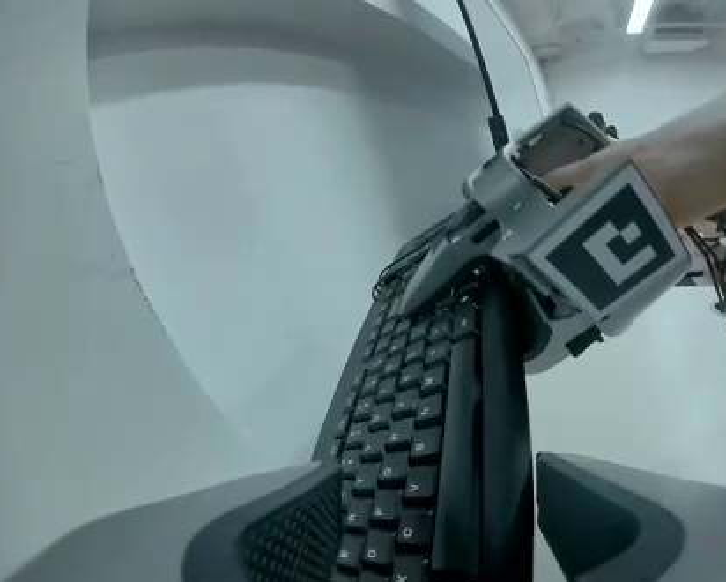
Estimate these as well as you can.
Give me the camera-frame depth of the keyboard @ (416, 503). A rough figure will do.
3 inches
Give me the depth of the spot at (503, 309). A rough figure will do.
5 inches
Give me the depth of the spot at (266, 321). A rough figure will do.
19 inches
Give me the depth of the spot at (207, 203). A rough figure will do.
17 inches
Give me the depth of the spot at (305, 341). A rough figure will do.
21 inches
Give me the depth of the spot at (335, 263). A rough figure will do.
24 inches
